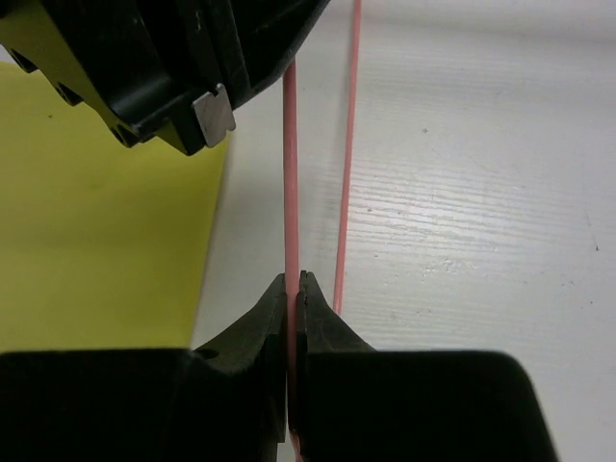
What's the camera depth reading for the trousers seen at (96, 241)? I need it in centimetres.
Measured from the camera, the trousers seen at (96, 241) is 21.1 centimeters away.
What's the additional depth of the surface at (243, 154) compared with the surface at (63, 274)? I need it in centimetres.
The surface at (243, 154) sits deeper in the scene than the surface at (63, 274), by 4.1 centimeters.
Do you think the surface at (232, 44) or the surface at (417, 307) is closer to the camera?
Weighing the surface at (232, 44) against the surface at (417, 307) for camera distance, the nearer is the surface at (232, 44).
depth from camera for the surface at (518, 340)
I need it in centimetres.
In this image, the depth of the surface at (518, 340) is roughly 21.8 centimeters.
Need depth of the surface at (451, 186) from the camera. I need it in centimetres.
In camera coordinates, the surface at (451, 186) has a depth of 23.9 centimeters.
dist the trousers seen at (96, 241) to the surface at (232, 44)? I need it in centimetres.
Going straight from the trousers seen at (96, 241) to the surface at (232, 44) covers 17.1 centimeters.
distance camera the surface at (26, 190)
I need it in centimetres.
The surface at (26, 190) appears at a camera distance of 21.9 centimeters.
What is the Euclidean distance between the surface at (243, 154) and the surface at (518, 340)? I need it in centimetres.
Measured point to point, the surface at (243, 154) and the surface at (518, 340) are 20.2 centimeters apart.
